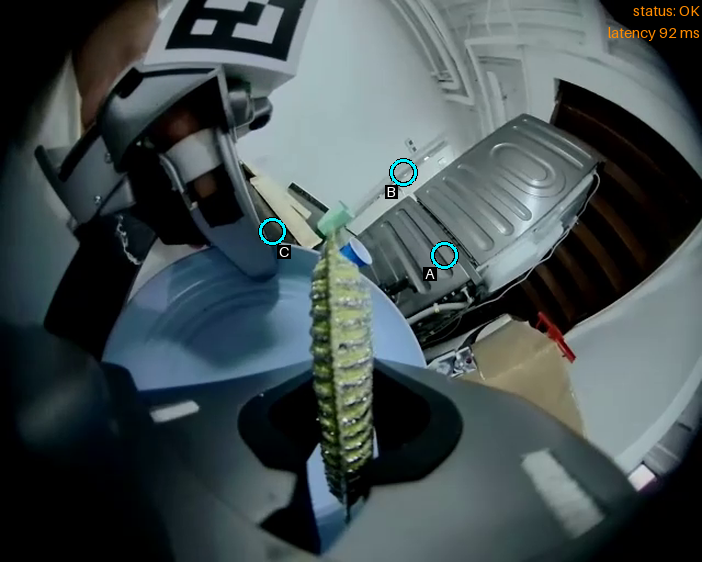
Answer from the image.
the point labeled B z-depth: 2.04 meters
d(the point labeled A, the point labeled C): 0.56 meters
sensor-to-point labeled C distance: 0.28 meters
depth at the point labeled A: 0.56 meters
